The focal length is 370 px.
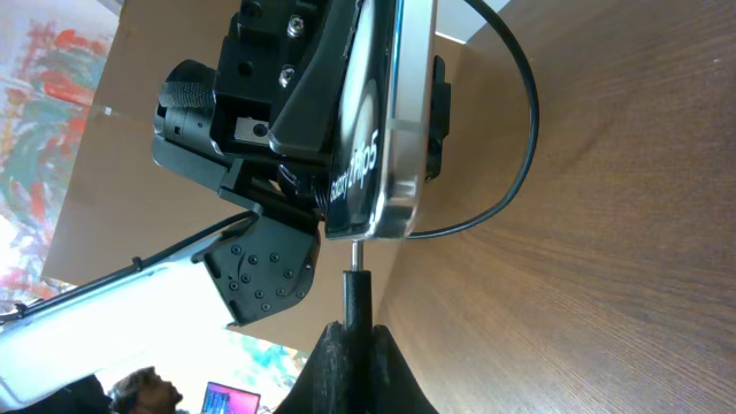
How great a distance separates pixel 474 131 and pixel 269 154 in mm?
534

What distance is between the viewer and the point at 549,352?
30.6 centimetres

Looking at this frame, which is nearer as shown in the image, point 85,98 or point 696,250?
point 696,250

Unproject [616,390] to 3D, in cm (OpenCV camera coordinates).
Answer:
(16.3, 11.9, 23.8)

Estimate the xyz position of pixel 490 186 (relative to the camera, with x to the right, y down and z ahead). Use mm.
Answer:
(172, -26, 511)

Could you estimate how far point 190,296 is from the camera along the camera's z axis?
24.7 cm

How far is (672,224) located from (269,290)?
0.262 m

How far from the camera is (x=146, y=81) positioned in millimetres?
796

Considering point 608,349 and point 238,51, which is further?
point 608,349

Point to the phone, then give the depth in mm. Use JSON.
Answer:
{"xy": [385, 127], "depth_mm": 56}

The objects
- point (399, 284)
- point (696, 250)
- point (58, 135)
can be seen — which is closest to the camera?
point (696, 250)

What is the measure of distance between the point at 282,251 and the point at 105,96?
80.4cm

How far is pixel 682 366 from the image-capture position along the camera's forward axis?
8.08 inches

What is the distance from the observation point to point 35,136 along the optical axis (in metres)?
1.759

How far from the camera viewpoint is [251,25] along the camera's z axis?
0.154 metres

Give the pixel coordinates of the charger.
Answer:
(533, 127)

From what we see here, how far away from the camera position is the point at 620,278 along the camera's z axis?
0.262 meters

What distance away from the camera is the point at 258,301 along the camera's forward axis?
0.801ft

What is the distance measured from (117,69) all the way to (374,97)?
951mm
